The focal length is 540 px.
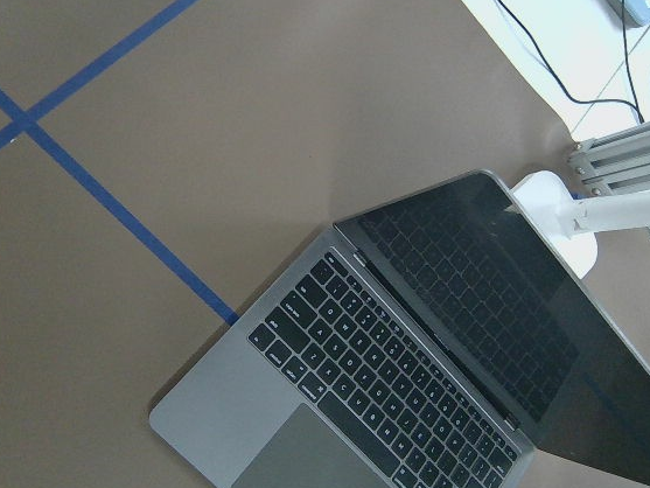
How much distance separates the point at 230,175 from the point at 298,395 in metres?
0.190

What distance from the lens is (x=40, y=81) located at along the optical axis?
407mm

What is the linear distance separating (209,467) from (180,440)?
0.031m

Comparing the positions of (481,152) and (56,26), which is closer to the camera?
(56,26)

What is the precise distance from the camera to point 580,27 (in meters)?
0.776

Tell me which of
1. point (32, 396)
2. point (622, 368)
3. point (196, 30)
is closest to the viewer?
point (622, 368)

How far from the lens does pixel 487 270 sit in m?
0.360

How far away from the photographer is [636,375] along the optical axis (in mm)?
331

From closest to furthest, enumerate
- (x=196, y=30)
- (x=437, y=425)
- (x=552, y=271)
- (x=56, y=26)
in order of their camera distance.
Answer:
(x=552, y=271)
(x=56, y=26)
(x=196, y=30)
(x=437, y=425)

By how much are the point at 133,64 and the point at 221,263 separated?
173mm

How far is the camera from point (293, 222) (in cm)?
46.8

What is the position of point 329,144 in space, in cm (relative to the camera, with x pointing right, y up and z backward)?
(0.4, 9.0, -48.8)

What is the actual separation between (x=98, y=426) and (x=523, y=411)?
0.356 m

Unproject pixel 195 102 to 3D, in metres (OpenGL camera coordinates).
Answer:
(-0.107, 0.117, -0.448)

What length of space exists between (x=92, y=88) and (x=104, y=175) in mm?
69

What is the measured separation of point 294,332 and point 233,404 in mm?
74

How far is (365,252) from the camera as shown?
472 millimetres

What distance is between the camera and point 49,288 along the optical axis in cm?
39.4

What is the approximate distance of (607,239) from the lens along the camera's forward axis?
603 mm

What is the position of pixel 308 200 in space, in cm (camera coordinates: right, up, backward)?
(-1.4, 3.8, -47.5)

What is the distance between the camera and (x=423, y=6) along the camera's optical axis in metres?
0.544

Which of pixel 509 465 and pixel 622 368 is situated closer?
pixel 622 368

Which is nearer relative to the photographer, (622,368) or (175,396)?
(622,368)
